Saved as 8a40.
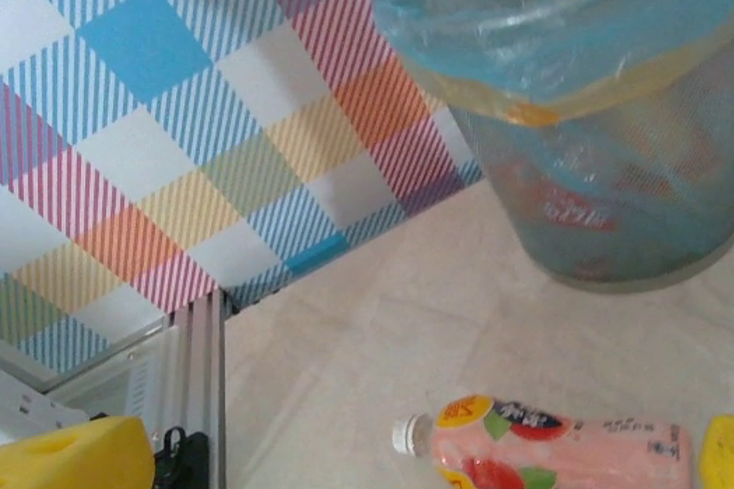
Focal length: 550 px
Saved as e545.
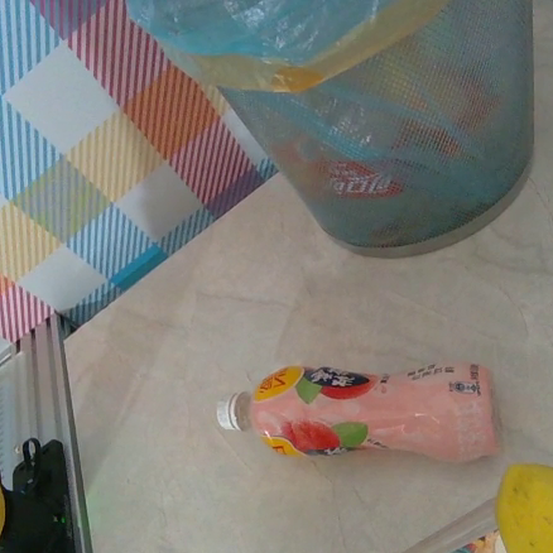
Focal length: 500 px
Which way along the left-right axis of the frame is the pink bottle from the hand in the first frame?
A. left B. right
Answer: B. right
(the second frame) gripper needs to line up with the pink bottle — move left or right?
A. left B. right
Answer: B. right
